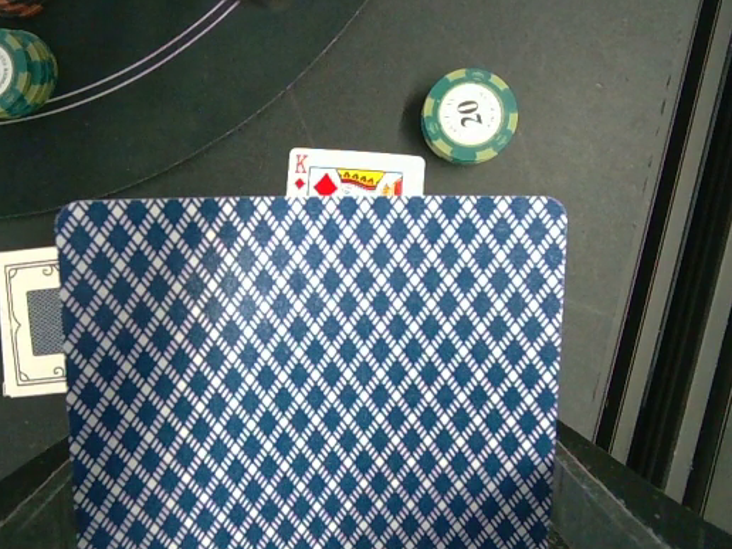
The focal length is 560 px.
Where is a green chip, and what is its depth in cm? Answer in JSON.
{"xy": [470, 114], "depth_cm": 23.7}
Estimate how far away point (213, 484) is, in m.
0.069
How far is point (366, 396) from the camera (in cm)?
6.9
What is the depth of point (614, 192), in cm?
25.0
